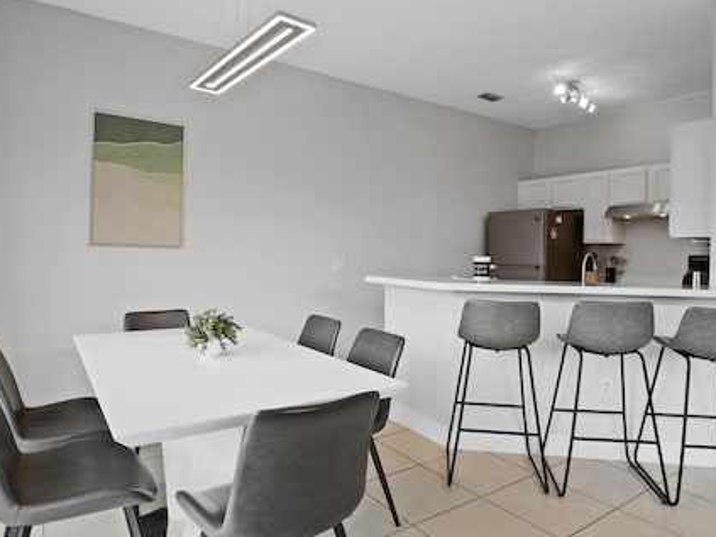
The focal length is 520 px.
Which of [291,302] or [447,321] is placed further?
[291,302]

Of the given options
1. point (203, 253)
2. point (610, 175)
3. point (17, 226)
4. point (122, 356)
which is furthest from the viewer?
point (610, 175)

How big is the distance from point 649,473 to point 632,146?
355cm

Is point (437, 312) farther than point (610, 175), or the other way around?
point (610, 175)

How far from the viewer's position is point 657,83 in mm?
4613

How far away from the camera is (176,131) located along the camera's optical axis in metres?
3.72

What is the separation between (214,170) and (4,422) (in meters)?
2.41

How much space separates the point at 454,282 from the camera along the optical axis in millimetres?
3510

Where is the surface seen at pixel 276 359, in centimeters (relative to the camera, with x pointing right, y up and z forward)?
(-37, -41, 239)

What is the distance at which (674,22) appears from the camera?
3470mm

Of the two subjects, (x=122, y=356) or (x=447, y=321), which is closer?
(x=122, y=356)

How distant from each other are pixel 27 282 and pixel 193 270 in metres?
1.04

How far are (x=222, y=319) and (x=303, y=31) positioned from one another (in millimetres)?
1279

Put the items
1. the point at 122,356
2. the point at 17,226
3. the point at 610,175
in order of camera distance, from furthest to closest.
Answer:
the point at 610,175 → the point at 17,226 → the point at 122,356

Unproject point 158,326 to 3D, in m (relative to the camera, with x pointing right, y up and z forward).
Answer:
(-1.27, -0.36, 3.34)

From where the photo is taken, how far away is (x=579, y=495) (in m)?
2.79

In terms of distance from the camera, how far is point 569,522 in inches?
98.9

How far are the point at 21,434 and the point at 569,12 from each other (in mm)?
3799

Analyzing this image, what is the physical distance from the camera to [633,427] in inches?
129

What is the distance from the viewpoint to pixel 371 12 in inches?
133

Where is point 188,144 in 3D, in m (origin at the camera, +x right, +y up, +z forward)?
(-1.24, 0.91, 3.78)

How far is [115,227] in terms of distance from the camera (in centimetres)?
350

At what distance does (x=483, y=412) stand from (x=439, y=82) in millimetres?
2915
